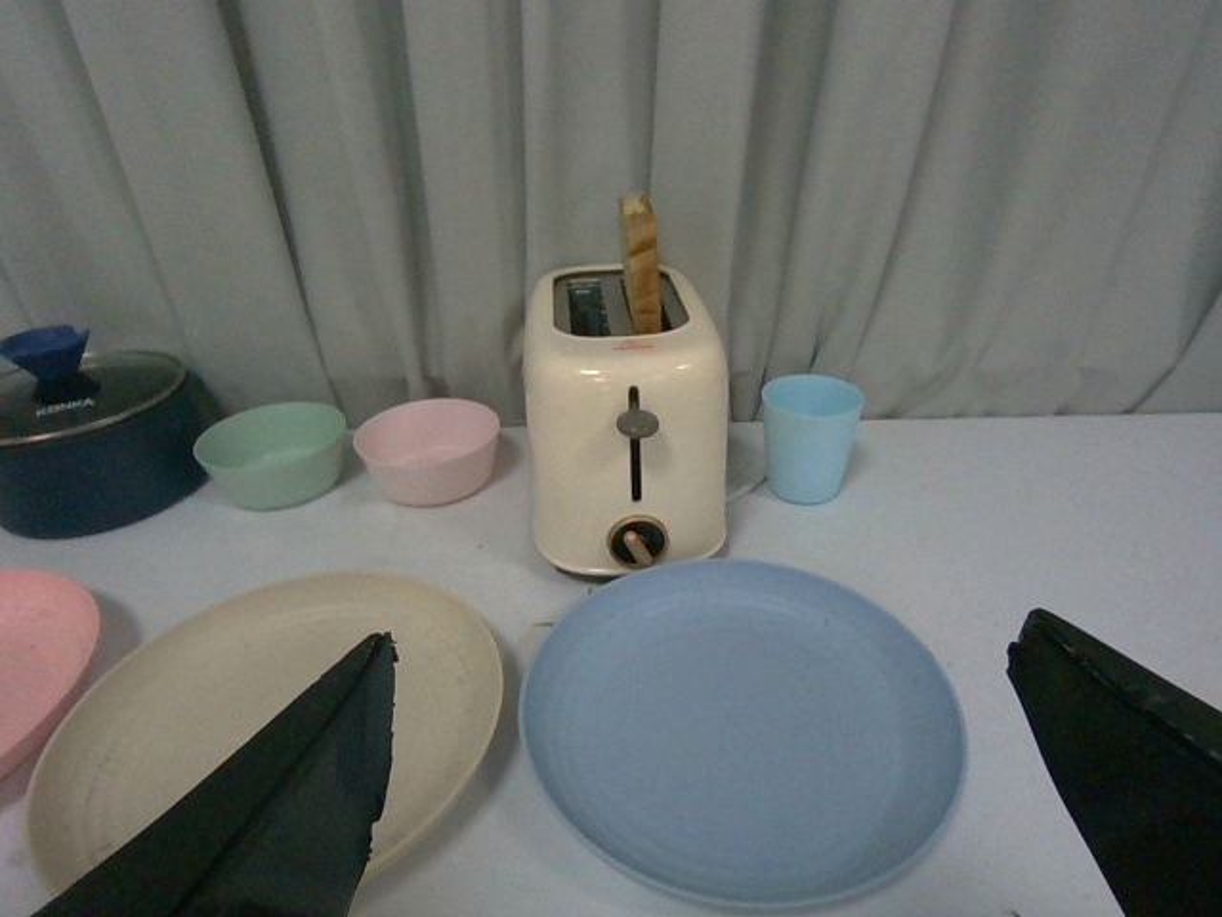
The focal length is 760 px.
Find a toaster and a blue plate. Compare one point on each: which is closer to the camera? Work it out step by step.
Toaster: at (625, 405), depth: about 45.2 cm
Blue plate: at (745, 734), depth: about 40.6 cm
Compare the depths: 40.6 < 45.2
Answer: blue plate
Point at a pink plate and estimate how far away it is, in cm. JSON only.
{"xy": [48, 612], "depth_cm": 49.8}
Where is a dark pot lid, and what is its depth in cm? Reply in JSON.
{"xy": [121, 383], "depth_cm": 61.4}
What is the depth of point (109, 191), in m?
0.593
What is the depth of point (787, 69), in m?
0.557
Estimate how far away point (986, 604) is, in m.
0.498
